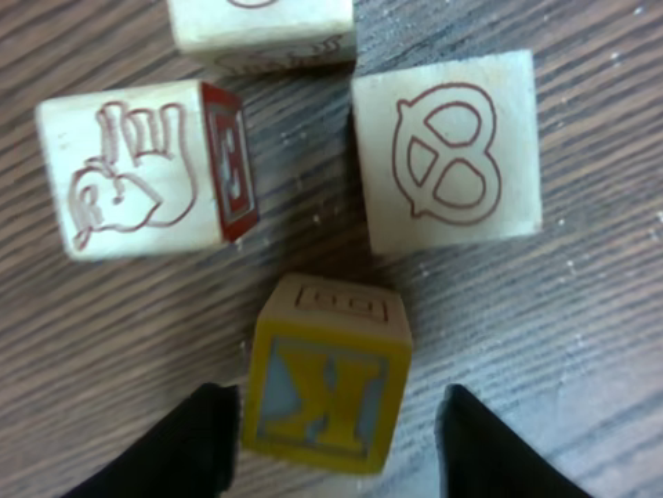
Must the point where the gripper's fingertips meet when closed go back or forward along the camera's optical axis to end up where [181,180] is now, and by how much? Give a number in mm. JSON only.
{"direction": "back", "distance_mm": 17}

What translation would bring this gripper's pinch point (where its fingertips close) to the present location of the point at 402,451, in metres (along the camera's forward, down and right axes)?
(0.025, 0.020, 0.021)

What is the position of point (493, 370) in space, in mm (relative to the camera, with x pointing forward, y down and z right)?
(113, 30, 41)

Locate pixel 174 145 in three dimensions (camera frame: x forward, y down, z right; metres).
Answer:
(0.077, -0.018, -0.027)

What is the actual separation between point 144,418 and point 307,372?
0.067 m

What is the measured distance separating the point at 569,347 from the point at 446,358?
3.0 cm

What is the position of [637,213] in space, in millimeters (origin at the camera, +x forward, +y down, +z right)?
(103, -8, 70)

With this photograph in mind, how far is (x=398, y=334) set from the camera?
86 millimetres

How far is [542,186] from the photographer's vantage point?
0.338ft

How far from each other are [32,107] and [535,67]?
11.8 centimetres

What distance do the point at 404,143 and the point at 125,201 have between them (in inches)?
1.97

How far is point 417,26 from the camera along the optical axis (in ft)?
0.322

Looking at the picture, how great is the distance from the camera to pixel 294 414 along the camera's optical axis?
8.5cm

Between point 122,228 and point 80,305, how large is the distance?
50 mm

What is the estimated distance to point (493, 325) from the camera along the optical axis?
0.364ft

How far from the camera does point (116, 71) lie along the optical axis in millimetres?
105

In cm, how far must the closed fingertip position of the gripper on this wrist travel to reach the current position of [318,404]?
1.1

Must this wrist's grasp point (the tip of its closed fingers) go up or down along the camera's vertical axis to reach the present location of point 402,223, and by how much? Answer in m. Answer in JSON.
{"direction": "up", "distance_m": 0.038}

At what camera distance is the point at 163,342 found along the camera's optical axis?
0.118 m

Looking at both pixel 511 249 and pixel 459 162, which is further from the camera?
pixel 511 249

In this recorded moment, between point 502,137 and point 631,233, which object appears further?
point 631,233

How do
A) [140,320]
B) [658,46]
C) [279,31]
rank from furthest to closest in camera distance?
[140,320]
[658,46]
[279,31]

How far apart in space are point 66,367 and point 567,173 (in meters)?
0.137

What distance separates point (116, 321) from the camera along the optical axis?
0.387ft

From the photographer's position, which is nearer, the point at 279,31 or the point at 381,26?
the point at 279,31

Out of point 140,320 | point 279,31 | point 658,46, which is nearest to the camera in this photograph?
point 279,31

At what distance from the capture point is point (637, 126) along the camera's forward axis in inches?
3.90
